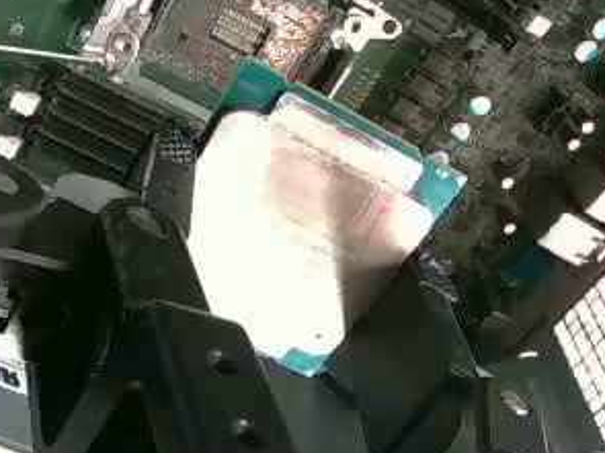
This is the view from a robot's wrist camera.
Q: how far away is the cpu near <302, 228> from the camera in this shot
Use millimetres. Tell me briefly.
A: Roughly 142 mm.
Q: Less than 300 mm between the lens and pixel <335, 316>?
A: yep
